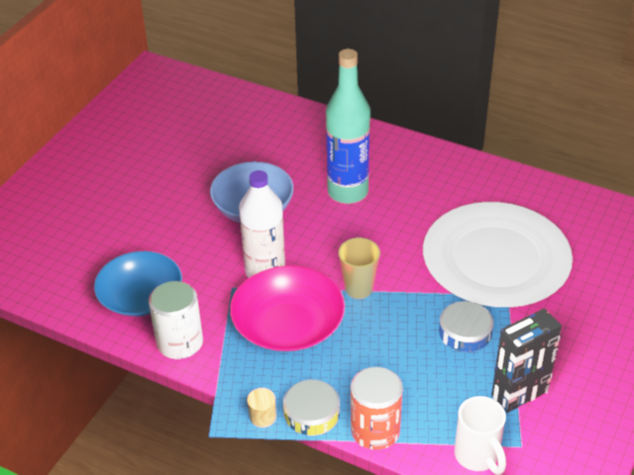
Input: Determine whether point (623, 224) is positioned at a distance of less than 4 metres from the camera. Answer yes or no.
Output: yes
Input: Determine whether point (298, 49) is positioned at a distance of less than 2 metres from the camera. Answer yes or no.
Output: no
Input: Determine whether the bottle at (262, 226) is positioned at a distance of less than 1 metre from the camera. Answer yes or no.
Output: no
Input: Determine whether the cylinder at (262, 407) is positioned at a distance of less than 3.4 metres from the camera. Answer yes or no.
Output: yes
